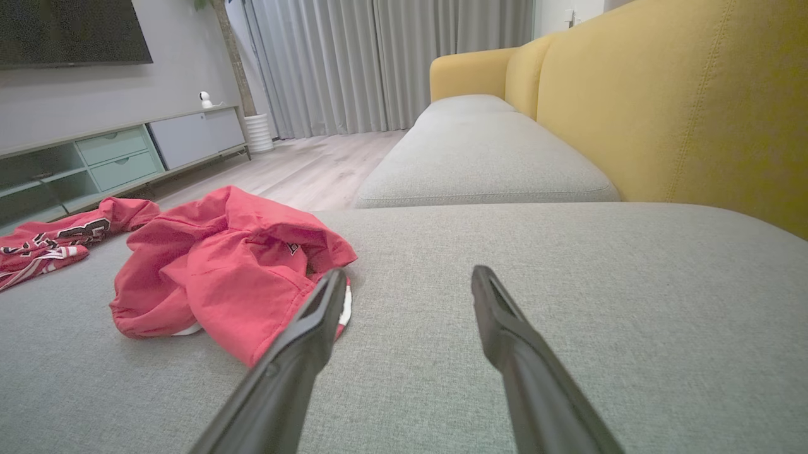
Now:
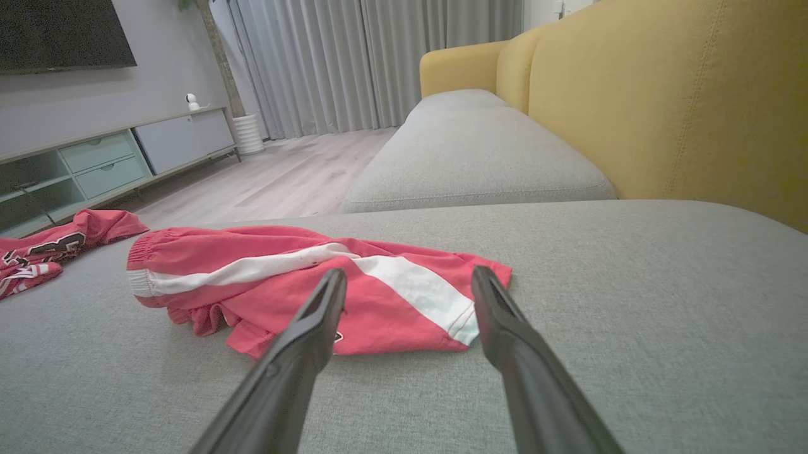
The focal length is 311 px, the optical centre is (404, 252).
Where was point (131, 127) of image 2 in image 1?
[146, 123]
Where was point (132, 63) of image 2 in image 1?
[149, 60]
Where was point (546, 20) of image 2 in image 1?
[556, 28]
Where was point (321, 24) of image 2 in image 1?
[334, 27]
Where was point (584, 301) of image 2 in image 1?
[585, 288]
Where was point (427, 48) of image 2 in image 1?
[437, 53]
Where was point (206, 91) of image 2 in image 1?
[219, 89]
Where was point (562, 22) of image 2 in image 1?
[572, 31]
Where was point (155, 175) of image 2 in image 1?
[167, 170]
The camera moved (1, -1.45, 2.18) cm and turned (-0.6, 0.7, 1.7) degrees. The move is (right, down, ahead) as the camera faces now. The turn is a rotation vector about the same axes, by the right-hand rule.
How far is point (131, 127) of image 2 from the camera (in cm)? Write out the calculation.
Match in image 1: (146, 123)
Lens distortion: too large to triangulate
Depth ≈ 191.6 cm
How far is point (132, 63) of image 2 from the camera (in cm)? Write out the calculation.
Match in image 1: (149, 60)
Lens distortion: too large to triangulate
Depth ≈ 215.1 cm
